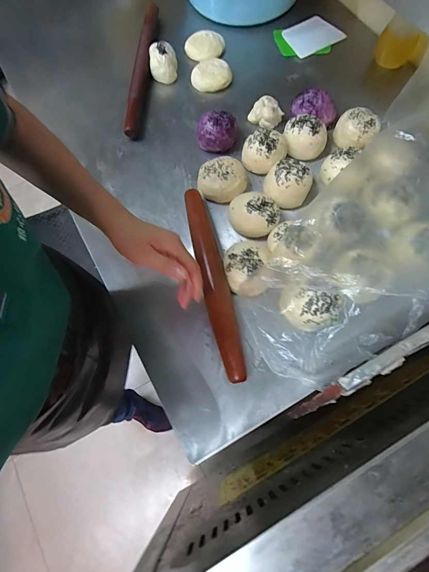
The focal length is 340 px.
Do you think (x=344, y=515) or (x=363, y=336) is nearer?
(x=344, y=515)

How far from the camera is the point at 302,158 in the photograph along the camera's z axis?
26.31 inches

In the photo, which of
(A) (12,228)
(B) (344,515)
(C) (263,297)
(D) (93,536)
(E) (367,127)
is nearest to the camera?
(A) (12,228)

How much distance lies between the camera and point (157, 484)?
1274mm

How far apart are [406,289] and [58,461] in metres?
1.414

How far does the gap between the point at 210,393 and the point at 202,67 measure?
0.716 meters

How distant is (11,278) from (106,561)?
4.418 feet

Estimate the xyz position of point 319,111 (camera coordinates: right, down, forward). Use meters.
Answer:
(0.215, -0.356, 0.686)

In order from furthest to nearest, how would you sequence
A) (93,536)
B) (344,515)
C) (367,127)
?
(93,536)
(367,127)
(344,515)

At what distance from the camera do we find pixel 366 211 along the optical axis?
0.582m

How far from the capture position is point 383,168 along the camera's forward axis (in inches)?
23.08

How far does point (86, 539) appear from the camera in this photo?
47.35 inches

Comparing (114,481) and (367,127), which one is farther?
(114,481)

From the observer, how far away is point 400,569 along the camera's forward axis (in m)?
0.369

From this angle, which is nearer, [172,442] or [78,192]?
[78,192]

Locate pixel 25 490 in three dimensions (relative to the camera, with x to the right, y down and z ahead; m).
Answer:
(-0.711, 0.767, 1.266)

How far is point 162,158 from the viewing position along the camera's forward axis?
70.0 cm

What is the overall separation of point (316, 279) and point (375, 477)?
256mm

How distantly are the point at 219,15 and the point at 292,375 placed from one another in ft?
2.953

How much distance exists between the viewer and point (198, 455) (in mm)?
485

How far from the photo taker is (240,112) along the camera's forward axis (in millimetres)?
740

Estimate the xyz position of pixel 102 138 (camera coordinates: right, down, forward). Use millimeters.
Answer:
(-241, -318, 728)

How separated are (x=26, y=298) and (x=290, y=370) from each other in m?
0.380
